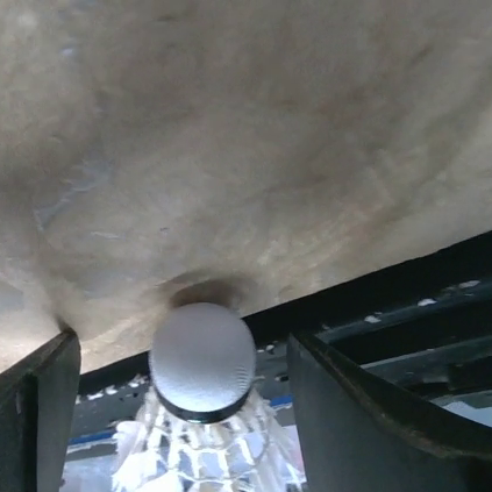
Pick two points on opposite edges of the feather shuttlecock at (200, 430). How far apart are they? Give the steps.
Actual size ≈ 5.3 cm
Edges: (118, 430), (284, 430)
Apparent size = 284 − 118 = 166 px
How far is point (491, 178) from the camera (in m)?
0.086
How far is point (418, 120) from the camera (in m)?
0.072
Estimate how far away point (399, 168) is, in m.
0.082
